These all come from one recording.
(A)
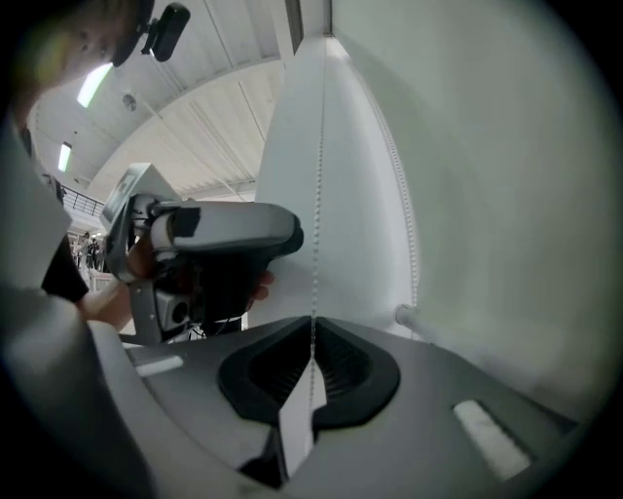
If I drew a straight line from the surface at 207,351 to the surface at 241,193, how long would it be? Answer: Around 10.8 ft.
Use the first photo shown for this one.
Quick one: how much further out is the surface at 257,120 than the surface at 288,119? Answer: Around 3.9 ft.
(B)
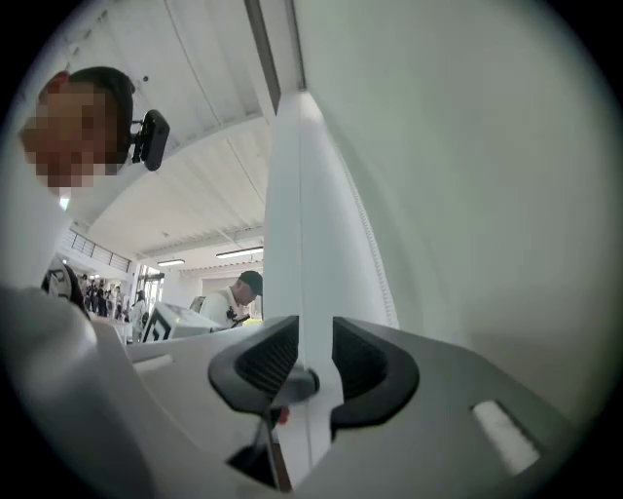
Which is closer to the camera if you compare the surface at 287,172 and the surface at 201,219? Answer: The surface at 287,172.
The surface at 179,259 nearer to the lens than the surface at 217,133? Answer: No.
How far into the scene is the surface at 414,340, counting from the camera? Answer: Around 0.2 ft.
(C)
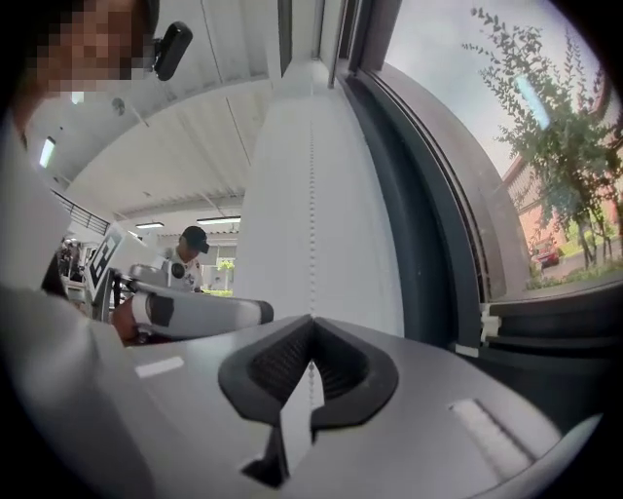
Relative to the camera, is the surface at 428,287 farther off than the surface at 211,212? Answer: No.
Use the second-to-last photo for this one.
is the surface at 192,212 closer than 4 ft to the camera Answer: No.
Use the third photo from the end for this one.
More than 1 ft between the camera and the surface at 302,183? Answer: No.
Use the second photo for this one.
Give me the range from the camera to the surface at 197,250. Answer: Around 10.1 ft.
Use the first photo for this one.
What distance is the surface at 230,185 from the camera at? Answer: Around 8.8 ft.
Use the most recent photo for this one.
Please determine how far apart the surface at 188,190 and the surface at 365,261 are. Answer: Around 11.2 ft.
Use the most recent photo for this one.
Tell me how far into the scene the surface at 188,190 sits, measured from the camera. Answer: Around 7.4 ft.
